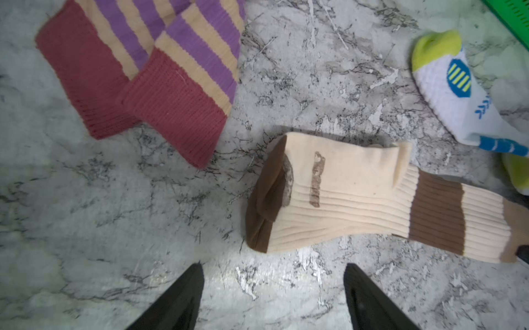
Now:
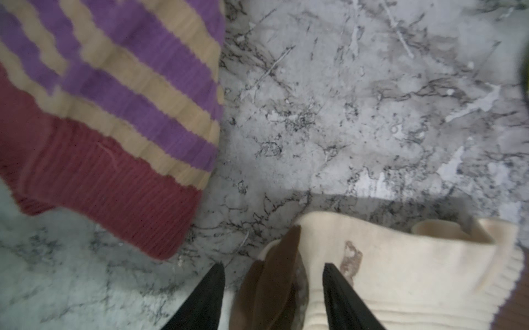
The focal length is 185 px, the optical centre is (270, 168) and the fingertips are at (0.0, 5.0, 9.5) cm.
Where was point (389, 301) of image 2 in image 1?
[343, 191]
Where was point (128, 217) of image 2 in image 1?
[181, 130]
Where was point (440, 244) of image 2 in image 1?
[368, 149]
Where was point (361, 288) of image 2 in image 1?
[325, 183]
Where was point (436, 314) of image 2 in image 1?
[373, 200]
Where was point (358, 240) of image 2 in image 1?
[322, 150]
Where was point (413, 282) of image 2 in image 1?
[356, 176]
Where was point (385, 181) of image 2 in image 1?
[338, 124]
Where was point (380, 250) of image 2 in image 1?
[335, 154]
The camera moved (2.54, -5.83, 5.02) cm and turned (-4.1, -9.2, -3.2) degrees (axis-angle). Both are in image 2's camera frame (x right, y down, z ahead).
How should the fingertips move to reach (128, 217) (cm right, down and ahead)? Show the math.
Same point in image 1: (181, 130)
Lens distortion: small
Without the rotation = (181, 130) rotated by (4.1, 9.2, 3.2) degrees = (216, 115)
Disparity in y = 115 - 217 = -102 px
Pixels from centre = 115 - 168 = -53 px
Depth = (focal length × move down - pixels from centre × move ahead) / disparity = (185 × (-5.83) - (-53) × 5.02) / (-102) = (-1078.55 - (-266.06)) / (-102) = -812.49 / (-102) = 8.0 cm
Right of the camera = (x - centre x) × depth / focal length = (128 - 270) × 8.0 / 185 = -6.1 cm
Down from the camera = (y - centre y) × depth / focal length = (217 - 168) × 8.0 / 185 = 2.1 cm
Offset = (right, down, depth) - fingertips = (-6.1, 2.1, 8.0) - (0.0, 5.0, 9.5) = (-6.1, -2.9, -1.5) cm
Would closing now pinch that exact spot? no
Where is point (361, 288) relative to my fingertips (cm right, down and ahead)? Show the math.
Same point in image 1: (325, 183)
Lens distortion: small
Without the rotation = (325, 183) rotated by (4.1, 9.2, 3.2) degrees = (358, 174)
Disparity in y = 174 - 288 = -114 px
Pixels from centre = 174 - 168 = 6 px
Depth = (focal length × move down - pixels from centre × move ahead) / disparity = (185 × (-5.83) - 6 × 5.02) / (-114) = (-1078.55 - 30.12) / (-114) = -1108.67 / (-114) = 9.7 cm
Right of the camera ≈ 4.8 cm
Down from the camera ≈ 6.0 cm
Offset = (right, down, depth) - fingertips = (4.8, 6.0, 9.7) - (0.0, 5.0, 9.5) = (4.8, 1.0, 0.2) cm
Would closing now pinch that exact spot? maybe
